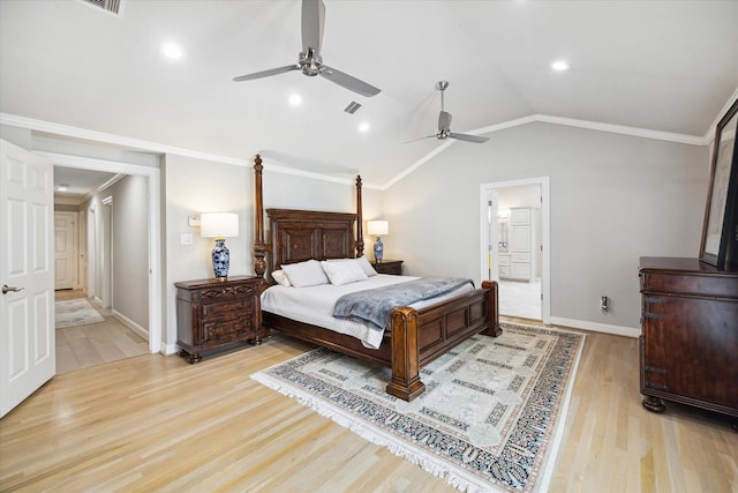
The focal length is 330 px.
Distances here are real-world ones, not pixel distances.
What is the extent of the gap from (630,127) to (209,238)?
5.38m

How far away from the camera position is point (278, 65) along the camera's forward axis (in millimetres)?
3057

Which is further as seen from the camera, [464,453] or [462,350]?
[462,350]

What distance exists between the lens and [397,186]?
6422 millimetres

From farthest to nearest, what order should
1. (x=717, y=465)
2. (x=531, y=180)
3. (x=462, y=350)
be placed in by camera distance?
(x=531, y=180)
(x=462, y=350)
(x=717, y=465)

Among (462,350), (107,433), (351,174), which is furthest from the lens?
(351,174)

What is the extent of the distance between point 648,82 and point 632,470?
297cm

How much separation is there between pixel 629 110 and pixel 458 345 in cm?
317

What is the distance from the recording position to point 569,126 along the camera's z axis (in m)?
4.51

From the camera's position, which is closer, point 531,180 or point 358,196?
point 531,180

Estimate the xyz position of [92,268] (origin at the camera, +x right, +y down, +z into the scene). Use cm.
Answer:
(-613, 49, 729)

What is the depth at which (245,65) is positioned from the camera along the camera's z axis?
2.95 metres

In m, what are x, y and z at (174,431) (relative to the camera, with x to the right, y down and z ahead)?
(-1.35, 1.28, 2.29)

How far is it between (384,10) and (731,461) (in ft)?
12.3

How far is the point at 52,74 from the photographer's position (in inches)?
101

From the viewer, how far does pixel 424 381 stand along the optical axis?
298 cm

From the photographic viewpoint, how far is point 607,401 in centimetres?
257

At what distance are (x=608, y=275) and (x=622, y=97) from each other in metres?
2.22

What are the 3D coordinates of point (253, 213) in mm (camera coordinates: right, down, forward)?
(-1590, -459, 4504)

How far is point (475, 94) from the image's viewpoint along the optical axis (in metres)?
3.98

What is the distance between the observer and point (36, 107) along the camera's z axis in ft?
9.24

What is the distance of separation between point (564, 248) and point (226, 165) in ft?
15.5

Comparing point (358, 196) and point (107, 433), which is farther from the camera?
point (358, 196)
